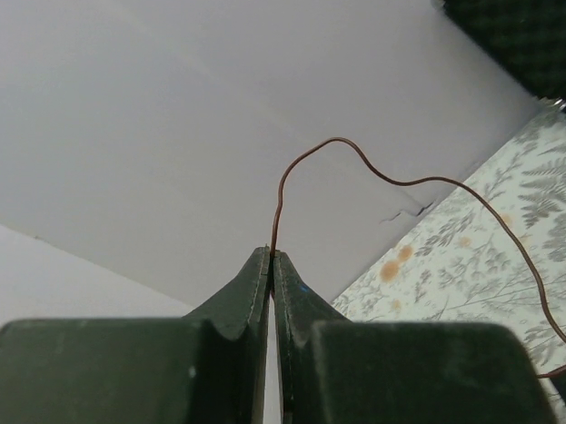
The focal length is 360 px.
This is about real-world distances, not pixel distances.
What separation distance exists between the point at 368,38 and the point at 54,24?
1.309 feet

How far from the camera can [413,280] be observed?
548mm

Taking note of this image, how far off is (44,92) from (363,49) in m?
0.436

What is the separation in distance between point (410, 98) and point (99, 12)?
0.425m

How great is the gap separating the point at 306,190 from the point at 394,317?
238 mm

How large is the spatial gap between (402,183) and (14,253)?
62.2cm

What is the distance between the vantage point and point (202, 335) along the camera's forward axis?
3.3 centimetres

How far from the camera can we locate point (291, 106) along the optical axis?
0.509 meters

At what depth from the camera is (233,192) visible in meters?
0.571

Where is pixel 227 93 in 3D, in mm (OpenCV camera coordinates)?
(-77, -164, 495)

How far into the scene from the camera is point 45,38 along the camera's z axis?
44.3 cm

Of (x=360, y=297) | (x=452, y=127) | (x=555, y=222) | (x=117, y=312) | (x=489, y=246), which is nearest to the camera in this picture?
(x=555, y=222)

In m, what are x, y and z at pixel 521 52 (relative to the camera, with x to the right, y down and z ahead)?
(0.290, -0.194, 0.436)

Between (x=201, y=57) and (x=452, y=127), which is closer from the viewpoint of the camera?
(x=201, y=57)

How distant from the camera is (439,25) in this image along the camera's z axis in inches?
18.28

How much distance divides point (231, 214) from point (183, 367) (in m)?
0.565

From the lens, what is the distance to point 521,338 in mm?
381

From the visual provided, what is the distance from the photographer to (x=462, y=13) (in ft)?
1.390

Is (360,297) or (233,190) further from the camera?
(360,297)

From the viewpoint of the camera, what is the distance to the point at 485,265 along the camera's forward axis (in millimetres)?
459

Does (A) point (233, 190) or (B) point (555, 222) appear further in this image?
(A) point (233, 190)

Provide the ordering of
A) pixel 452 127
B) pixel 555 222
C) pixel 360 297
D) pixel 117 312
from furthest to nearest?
pixel 360 297 > pixel 117 312 > pixel 452 127 > pixel 555 222

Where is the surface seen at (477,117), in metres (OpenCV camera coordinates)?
(0.285, -0.139, 0.526)
